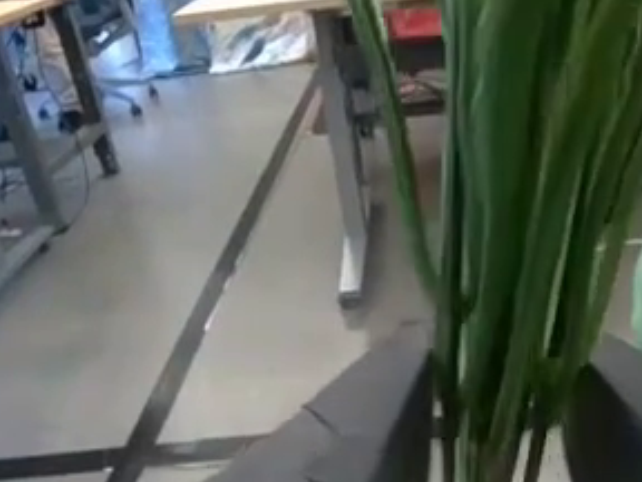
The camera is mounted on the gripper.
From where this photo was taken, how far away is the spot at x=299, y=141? 3.33 meters
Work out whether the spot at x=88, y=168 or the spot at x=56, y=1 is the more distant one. the spot at x=88, y=168
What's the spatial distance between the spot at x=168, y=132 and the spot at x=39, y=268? 1.33 meters
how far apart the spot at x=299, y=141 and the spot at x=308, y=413 3.29 meters
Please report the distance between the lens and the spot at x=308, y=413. 0.07 meters
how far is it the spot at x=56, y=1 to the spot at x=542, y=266 2.75 meters
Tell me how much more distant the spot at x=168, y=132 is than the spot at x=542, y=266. 3.68 meters
